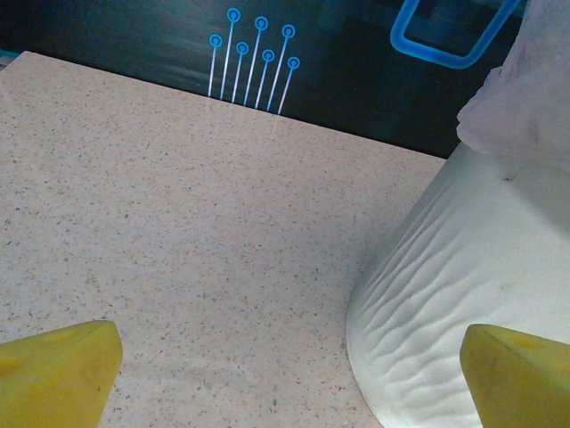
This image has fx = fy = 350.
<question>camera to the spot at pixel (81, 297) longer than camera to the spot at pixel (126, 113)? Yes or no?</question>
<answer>No.</answer>
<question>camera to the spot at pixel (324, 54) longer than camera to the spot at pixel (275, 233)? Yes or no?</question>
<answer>Yes.</answer>
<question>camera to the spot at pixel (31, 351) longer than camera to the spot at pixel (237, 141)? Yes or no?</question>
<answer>No.</answer>
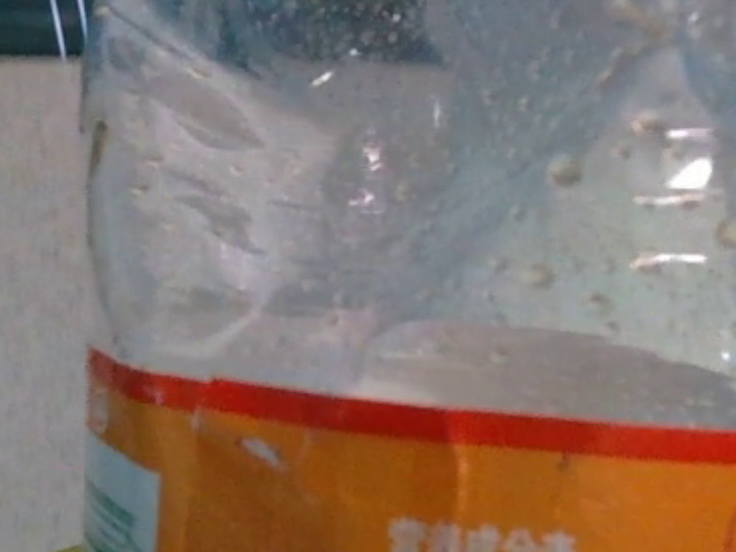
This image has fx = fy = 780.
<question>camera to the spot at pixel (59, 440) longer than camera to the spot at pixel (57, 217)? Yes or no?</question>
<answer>No.</answer>
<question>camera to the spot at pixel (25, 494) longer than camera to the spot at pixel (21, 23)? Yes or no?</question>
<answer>No.</answer>
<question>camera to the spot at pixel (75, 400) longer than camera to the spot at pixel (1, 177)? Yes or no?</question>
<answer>No.</answer>
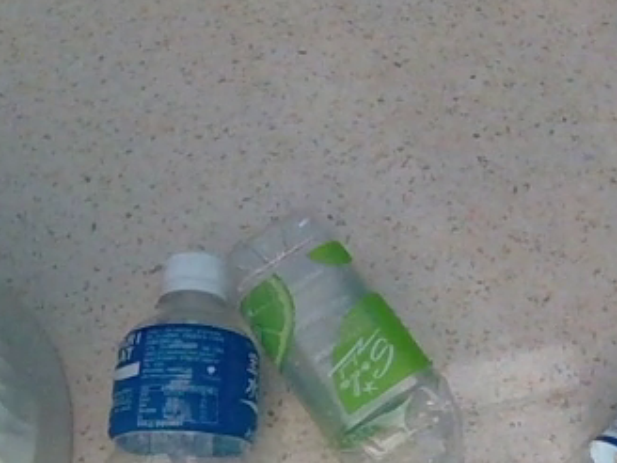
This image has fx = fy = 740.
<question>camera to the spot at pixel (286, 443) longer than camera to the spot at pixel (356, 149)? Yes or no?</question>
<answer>No.</answer>
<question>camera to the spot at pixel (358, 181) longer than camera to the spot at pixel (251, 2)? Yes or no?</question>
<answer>No.</answer>
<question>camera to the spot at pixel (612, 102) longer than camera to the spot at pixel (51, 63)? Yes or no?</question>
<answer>No.</answer>
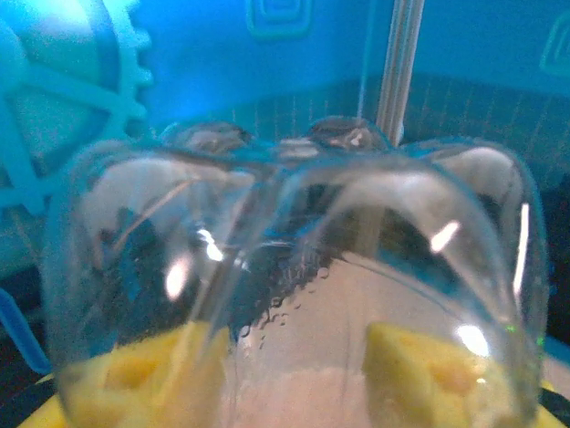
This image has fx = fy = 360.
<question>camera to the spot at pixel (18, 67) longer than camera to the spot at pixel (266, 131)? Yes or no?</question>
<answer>No.</answer>
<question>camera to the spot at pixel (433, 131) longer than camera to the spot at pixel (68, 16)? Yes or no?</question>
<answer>Yes.</answer>
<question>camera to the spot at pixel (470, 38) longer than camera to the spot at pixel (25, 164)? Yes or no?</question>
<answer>Yes.</answer>
